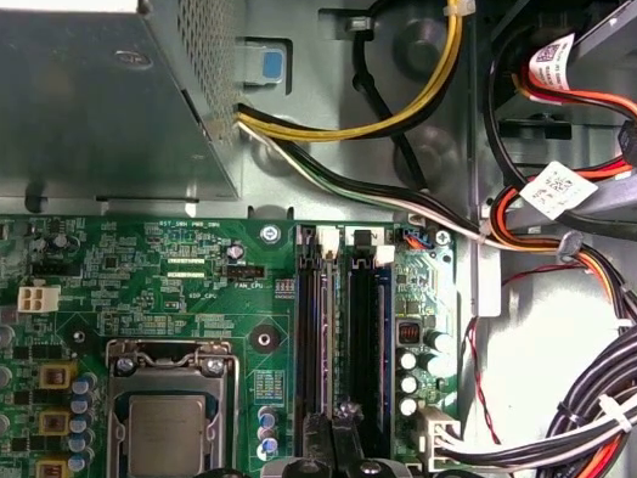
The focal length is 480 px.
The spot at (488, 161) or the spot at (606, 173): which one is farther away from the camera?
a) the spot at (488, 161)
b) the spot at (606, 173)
a
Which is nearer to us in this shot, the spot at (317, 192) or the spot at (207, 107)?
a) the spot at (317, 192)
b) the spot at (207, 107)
b
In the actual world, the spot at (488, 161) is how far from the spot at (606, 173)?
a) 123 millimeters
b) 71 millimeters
b
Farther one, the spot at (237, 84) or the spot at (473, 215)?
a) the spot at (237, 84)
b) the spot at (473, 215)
b
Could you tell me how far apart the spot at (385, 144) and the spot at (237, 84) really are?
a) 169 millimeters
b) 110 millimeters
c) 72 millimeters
c
